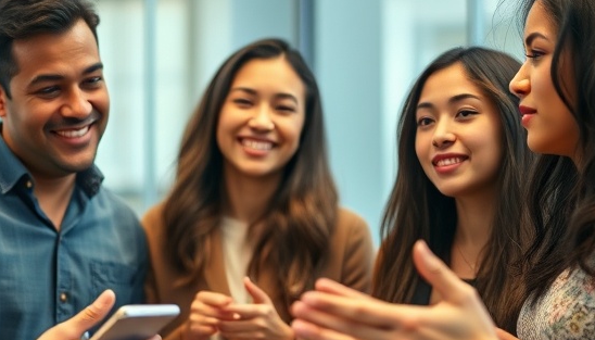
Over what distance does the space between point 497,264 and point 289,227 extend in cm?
76

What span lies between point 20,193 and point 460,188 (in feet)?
3.68

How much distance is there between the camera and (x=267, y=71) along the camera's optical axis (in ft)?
11.9

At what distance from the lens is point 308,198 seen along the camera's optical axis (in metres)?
3.50

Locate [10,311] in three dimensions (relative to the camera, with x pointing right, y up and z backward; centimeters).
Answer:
(-71, -35, -287)

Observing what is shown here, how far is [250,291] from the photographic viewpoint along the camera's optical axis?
118 inches

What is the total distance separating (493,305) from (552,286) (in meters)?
0.53

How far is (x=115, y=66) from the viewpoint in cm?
634

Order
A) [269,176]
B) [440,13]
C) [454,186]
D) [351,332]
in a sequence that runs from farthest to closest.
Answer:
[440,13] > [269,176] > [454,186] > [351,332]

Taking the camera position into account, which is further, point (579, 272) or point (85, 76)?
point (85, 76)

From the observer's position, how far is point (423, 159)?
9.84 feet

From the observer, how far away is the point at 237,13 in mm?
6159

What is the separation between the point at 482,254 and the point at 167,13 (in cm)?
379

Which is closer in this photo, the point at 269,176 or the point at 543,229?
the point at 543,229

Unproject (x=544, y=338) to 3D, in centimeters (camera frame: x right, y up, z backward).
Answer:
(46, -31, -220)

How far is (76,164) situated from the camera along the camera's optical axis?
9.76ft

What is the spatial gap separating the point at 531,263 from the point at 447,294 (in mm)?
915

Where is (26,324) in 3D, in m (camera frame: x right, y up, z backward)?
(-0.67, -0.38, -2.88)

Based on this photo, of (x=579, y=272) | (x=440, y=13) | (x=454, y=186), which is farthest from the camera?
(x=440, y=13)

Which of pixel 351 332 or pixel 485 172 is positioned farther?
pixel 485 172

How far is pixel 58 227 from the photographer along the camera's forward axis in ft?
9.89

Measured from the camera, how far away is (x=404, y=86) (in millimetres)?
5702

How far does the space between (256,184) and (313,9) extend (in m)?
2.47
